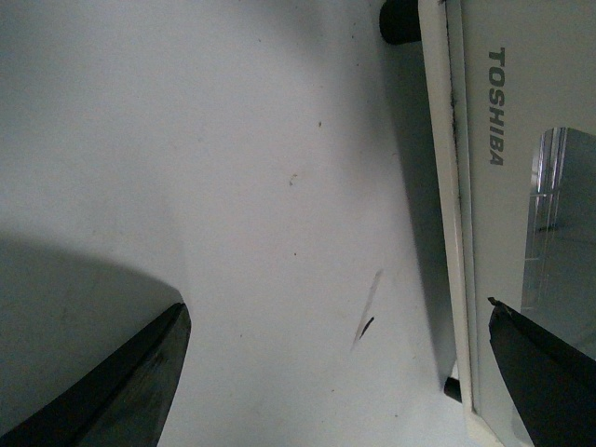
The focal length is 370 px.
> the point at (412, 410) further from lens than the point at (18, 240)
Return JSON.
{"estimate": true}
> Check whether the distance from the camera to the point at (131, 403) exceeds 11 cm. Return JSON.
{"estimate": false}
> Need depth of the point at (225, 48) from the camera. (Unit: centimeters) No need to be exact. Return JSON.
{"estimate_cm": 9}
